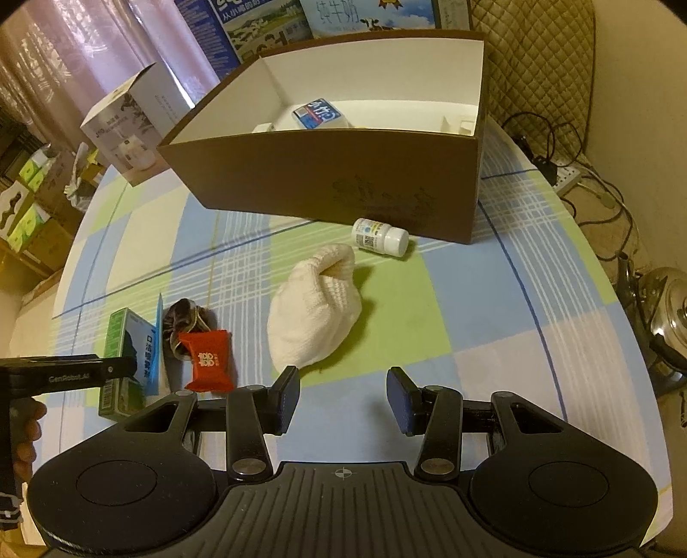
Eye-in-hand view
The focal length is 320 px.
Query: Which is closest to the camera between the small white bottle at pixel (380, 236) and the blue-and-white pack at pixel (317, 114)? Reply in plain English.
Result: Between the small white bottle at pixel (380, 236) and the blue-and-white pack at pixel (317, 114), the one more in the foreground is the small white bottle.
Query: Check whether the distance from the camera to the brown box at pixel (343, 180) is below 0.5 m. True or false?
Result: True.
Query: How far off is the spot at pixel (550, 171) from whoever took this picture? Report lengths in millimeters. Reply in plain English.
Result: In this image, the depth of the spot at pixel (550, 171) is roughly 601 mm.
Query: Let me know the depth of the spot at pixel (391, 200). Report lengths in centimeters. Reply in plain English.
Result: The estimated depth of the spot at pixel (391, 200) from the camera is 26.1 cm.
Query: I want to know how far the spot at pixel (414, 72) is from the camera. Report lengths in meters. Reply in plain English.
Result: From the lens, the spot at pixel (414, 72) is about 0.350 m away.
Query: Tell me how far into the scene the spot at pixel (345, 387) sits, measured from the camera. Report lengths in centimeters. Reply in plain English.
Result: The z-distance from the camera to the spot at pixel (345, 387) is 24.4 cm.
